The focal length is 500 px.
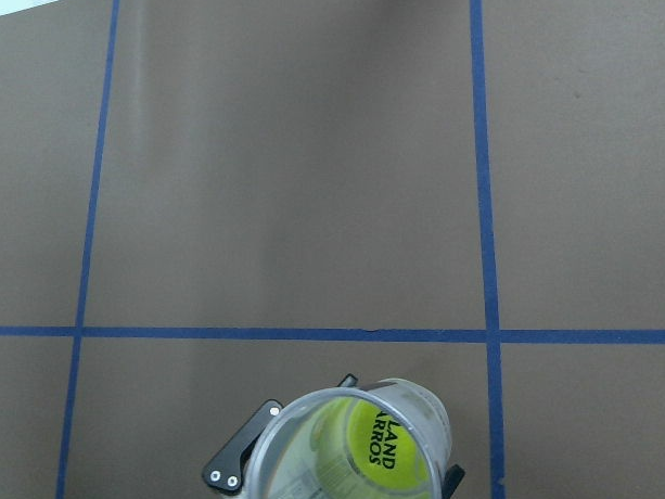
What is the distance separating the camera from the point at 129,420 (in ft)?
1.55

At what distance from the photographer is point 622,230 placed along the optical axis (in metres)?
0.37

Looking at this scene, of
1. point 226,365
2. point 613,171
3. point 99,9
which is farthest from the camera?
point 99,9

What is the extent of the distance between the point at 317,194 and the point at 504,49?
7.91 inches

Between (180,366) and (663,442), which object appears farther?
(180,366)

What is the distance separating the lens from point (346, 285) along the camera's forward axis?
0.43m

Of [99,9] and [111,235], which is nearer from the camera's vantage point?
[111,235]

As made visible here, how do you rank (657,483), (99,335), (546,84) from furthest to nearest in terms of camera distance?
(99,335) > (546,84) > (657,483)

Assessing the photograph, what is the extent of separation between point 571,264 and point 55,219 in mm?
513

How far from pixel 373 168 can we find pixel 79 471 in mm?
401

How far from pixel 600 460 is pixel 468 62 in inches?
12.82

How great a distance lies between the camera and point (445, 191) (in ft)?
1.36

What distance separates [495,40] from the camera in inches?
16.76

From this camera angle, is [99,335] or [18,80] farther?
[18,80]

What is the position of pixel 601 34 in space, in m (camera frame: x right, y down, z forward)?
(0.214, -0.172, 0.399)

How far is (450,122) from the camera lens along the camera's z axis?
0.42 m

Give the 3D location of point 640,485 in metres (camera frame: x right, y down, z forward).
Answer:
(0.208, 0.159, 0.338)

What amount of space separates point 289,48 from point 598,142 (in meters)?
0.29

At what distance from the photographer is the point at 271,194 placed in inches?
18.38

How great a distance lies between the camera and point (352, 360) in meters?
0.41

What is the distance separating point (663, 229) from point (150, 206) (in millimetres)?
450

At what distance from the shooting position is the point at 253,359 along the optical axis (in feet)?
1.45

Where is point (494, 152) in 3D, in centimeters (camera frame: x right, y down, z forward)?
(13.2, -7.9, 40.9)
